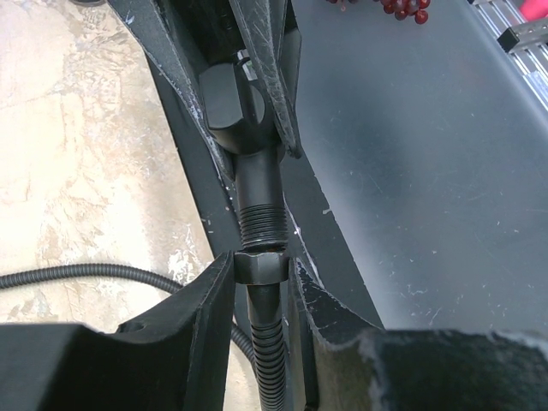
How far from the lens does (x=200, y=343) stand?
77 millimetres

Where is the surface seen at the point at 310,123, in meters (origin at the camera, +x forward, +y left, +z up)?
(0.449, -0.041, 0.114)

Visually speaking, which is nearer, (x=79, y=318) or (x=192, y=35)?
(x=192, y=35)

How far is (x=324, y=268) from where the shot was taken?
38.4cm

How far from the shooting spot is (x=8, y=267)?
350mm

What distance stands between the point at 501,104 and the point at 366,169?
0.26 m

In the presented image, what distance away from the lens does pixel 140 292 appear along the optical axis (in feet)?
1.18

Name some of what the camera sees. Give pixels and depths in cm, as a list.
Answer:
- ribbed black hose (267, 368): 15.0 cm
- short dark fitting (257, 197): 13.6 cm
- hose nut (259, 267): 13.1 cm

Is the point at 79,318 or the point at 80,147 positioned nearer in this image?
the point at 79,318

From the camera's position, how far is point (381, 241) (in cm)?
40.4

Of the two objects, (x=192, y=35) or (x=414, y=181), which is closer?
(x=192, y=35)

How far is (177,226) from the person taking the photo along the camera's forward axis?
388 mm

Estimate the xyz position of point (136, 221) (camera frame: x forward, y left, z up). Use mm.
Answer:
(384, 165, -15)

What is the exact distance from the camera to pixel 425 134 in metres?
0.47

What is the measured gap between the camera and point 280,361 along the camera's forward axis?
151mm

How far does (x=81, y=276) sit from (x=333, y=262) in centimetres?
27.7

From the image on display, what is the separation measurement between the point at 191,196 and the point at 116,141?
12.1cm

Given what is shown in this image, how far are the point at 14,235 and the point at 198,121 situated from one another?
0.35m
